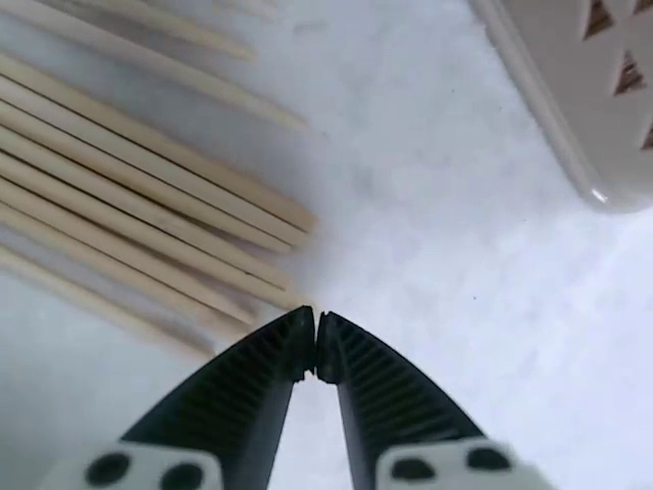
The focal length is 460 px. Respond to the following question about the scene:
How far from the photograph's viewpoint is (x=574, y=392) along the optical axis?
0.510 feet

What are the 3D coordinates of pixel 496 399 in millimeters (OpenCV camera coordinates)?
(53, 51, 153)

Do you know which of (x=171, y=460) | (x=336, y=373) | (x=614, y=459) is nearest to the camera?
(x=171, y=460)

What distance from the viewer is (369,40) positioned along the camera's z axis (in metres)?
0.14

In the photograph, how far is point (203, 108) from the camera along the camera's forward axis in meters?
0.13

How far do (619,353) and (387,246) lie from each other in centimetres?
8.9

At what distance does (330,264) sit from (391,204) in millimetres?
26

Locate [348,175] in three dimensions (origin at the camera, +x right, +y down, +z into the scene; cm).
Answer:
(0.4, -2.1, 13.8)

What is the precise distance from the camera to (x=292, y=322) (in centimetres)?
12.2

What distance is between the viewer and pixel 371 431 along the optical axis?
0.09 meters

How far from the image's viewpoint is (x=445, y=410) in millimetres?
89

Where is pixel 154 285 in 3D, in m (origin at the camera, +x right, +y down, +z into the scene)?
(-0.053, 0.012, 0.136)

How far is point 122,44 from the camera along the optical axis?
128 mm

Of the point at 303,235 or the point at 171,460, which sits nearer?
the point at 171,460

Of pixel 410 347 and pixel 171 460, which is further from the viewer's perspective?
pixel 410 347

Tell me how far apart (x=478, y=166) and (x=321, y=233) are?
53 mm

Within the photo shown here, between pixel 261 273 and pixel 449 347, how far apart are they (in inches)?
2.55

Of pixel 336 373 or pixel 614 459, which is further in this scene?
pixel 614 459

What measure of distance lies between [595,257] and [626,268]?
12 mm

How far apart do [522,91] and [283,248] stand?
0.09m

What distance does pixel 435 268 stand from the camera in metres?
0.14

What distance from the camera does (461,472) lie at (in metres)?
0.07

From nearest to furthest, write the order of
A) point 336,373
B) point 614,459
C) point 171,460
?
point 171,460
point 336,373
point 614,459
